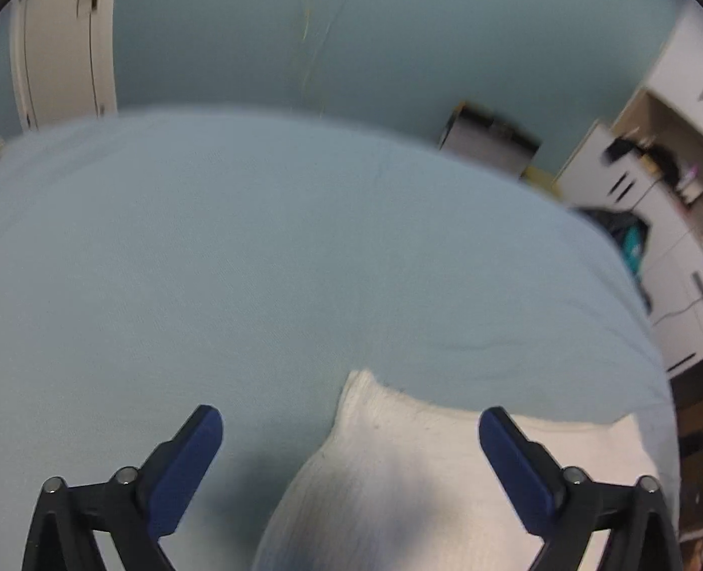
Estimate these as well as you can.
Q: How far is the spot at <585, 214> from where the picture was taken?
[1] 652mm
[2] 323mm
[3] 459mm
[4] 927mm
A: [4] 927mm
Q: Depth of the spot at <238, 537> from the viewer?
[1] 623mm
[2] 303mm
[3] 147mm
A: [3] 147mm
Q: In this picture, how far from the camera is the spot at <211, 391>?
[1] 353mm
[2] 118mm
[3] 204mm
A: [3] 204mm
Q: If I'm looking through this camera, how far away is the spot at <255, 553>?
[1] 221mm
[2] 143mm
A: [2] 143mm
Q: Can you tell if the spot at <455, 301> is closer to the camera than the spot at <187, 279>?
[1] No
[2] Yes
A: [1] No
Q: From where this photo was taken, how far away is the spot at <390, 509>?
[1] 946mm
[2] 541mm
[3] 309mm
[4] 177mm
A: [4] 177mm
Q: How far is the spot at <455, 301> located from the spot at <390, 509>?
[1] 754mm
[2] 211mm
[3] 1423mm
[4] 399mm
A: [2] 211mm
